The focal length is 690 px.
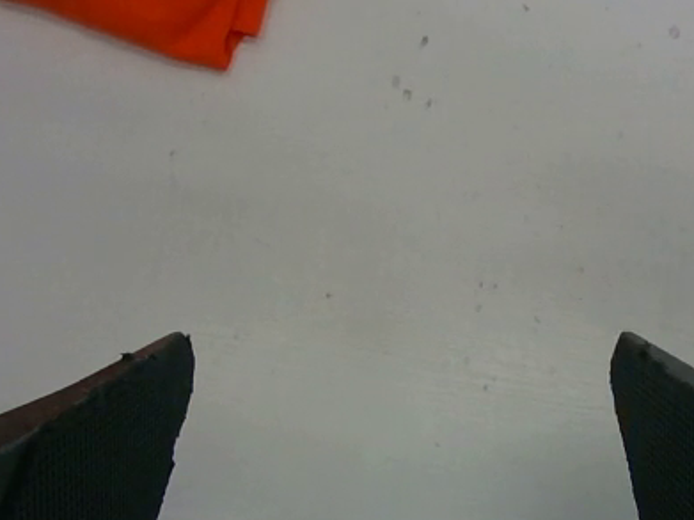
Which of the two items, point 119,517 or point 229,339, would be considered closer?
point 119,517

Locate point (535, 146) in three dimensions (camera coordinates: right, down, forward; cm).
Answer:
(11.5, -6.9, 41.2)

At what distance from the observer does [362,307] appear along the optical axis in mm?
393

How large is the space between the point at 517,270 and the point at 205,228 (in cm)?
18.1

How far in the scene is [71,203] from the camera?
41.3cm

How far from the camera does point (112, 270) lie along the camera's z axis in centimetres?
40.3

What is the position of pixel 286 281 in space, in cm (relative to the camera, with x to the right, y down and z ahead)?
(-3.3, 1.2, 39.8)

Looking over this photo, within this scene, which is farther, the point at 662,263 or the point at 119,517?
the point at 662,263

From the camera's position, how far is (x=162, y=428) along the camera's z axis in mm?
138

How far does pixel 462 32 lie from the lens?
0.431 metres

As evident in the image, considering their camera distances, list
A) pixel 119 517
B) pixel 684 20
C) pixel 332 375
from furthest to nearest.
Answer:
pixel 684 20 → pixel 332 375 → pixel 119 517

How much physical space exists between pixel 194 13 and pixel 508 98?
0.628ft

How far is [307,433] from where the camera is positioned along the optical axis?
37.8 centimetres

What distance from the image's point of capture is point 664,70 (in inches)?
16.56

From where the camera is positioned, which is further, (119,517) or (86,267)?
(86,267)

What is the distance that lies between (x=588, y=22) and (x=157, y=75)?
270 mm

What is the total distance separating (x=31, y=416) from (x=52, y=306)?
12.46 inches

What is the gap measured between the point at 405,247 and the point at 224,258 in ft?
0.337

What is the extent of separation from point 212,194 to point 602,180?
0.761ft

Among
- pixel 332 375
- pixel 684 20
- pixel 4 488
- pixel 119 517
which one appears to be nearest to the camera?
pixel 4 488

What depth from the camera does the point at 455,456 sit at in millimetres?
372

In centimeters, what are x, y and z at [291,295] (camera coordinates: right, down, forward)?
(-3.0, 2.0, 39.7)

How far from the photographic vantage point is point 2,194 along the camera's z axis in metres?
0.415
